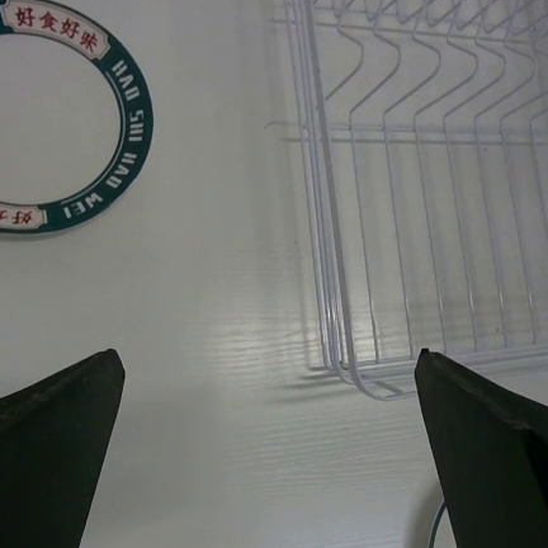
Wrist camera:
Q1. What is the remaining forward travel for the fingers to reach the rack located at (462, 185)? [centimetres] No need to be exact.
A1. 29 cm

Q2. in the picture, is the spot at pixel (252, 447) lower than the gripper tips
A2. yes

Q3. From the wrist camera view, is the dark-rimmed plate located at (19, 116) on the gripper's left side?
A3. yes

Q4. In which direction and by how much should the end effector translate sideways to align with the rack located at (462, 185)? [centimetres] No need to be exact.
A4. 17 cm right

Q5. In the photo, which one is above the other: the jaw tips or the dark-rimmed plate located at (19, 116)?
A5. the dark-rimmed plate located at (19, 116)

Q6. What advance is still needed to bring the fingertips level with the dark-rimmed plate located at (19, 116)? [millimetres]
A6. 253 mm

